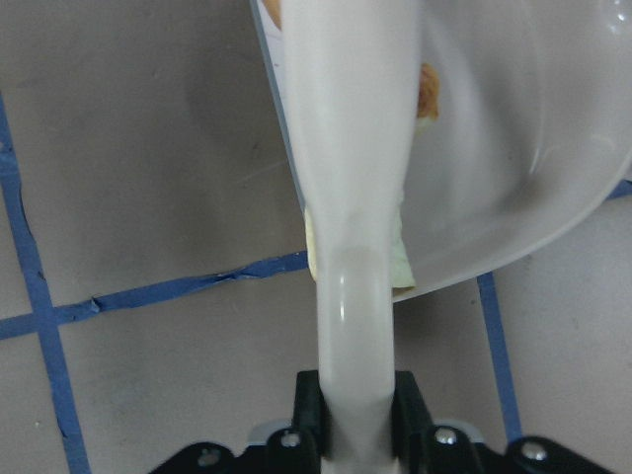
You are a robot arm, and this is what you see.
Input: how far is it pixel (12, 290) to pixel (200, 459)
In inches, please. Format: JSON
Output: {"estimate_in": 7.3}
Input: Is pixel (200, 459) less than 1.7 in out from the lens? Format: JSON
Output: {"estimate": false}
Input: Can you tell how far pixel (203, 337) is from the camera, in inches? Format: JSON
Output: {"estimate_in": 9.6}
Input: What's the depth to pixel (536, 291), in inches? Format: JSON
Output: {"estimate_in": 10.5}
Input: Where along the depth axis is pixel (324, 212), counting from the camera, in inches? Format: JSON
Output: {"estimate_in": 5.6}
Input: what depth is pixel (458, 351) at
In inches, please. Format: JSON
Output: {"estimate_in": 10.3}
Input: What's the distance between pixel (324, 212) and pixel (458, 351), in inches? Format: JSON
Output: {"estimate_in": 6.4}
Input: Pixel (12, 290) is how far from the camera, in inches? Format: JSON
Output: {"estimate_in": 9.1}
